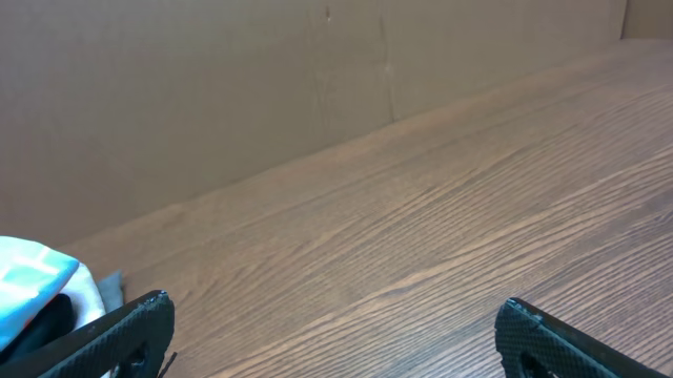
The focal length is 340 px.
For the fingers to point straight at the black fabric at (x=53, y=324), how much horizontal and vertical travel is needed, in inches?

Correction is 9.4 inches to the left and 6.1 inches down.

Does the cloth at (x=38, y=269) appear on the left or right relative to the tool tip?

left

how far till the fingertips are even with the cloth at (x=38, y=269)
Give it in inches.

5.9 inches from the fingertips.

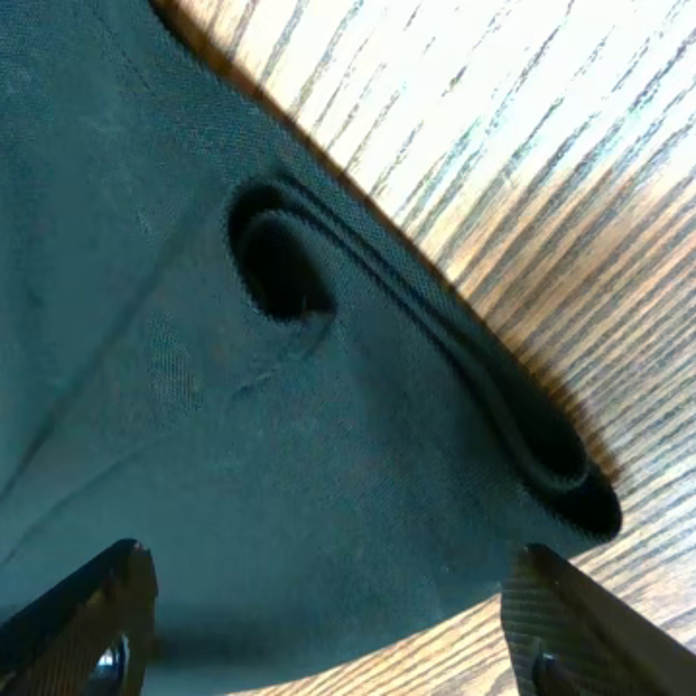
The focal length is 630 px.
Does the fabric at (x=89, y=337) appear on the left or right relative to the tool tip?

left

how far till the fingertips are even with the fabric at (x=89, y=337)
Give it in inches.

3.7 inches from the fingertips.

